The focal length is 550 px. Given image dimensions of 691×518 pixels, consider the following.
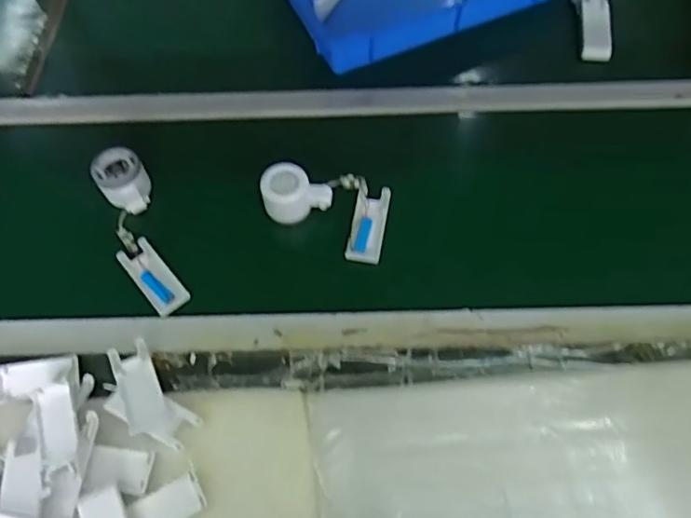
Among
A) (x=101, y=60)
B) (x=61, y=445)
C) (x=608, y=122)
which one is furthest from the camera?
(x=101, y=60)

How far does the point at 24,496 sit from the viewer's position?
0.512 metres

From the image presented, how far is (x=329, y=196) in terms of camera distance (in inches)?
26.38

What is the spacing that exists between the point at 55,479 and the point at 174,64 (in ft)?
2.113

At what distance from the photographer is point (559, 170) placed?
0.777 metres

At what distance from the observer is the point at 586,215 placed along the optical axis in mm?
759

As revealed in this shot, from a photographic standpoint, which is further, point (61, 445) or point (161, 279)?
point (161, 279)

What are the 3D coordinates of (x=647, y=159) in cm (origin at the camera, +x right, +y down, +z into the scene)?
(41.0, -13.4, 74.3)

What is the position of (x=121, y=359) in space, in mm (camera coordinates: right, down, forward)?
(-238, 106, 583)

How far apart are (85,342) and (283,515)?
298 mm

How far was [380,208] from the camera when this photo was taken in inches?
26.99

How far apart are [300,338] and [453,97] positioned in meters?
0.422

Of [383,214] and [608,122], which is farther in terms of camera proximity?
[608,122]

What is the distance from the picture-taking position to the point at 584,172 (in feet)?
2.514

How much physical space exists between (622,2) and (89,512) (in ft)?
3.092

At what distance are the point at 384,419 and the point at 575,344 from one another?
22.5 centimetres

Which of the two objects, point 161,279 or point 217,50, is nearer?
point 161,279

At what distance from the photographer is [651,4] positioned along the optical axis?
31.44 inches

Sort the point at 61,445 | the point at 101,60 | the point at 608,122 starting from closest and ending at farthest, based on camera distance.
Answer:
the point at 61,445
the point at 608,122
the point at 101,60

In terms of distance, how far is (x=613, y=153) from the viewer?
2.483 feet

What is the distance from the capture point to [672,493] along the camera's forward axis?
528mm

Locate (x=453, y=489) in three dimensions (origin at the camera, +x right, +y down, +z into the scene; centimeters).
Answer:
(10.5, 22.4, 53.4)

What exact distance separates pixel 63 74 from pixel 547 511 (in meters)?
0.911
